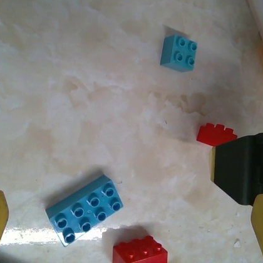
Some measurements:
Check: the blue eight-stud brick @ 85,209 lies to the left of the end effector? yes
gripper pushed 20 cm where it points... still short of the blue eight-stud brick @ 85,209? no
